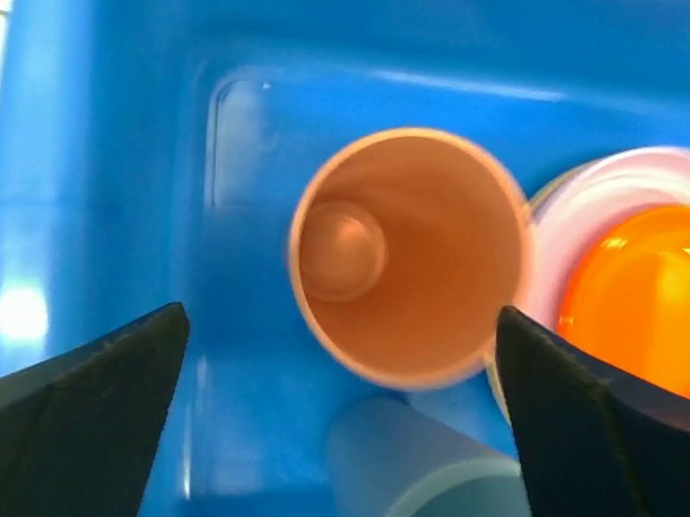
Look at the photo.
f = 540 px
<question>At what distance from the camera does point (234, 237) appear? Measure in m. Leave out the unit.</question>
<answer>0.296</answer>
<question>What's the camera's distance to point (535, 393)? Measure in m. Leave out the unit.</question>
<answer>0.112</answer>
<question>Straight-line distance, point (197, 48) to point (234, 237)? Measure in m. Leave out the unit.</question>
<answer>0.098</answer>
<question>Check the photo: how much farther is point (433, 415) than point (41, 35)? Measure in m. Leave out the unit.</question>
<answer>0.179</answer>
